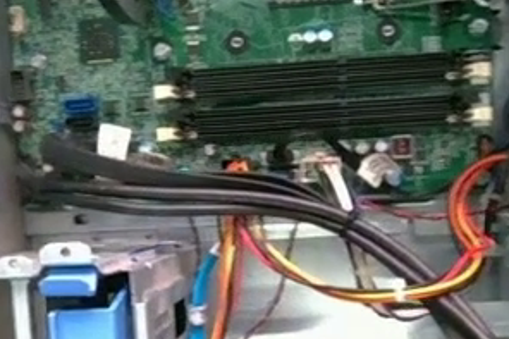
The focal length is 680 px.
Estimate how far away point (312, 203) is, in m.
0.285
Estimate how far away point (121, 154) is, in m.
0.286
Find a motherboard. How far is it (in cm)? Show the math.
Location: (269, 7)
Edge pixels: (9, 19), (497, 19)
Apparent size = 497 - 9 = 488 px
Physical size ≈ 24.7 cm
Depth = focal length × physical size / apparent size = 680 × 24.7 / 488 = 34.4 cm
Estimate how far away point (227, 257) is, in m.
0.295
